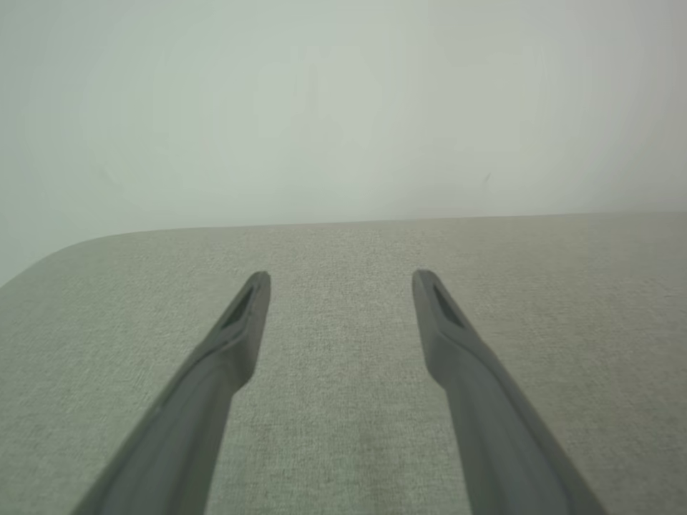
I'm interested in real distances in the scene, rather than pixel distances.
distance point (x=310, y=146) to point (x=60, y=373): 41 cm
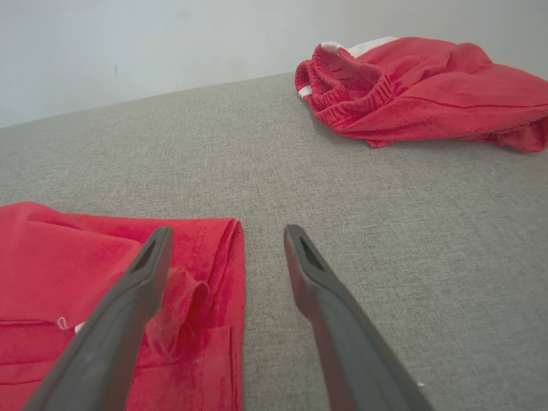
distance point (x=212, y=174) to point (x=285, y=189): 6 cm
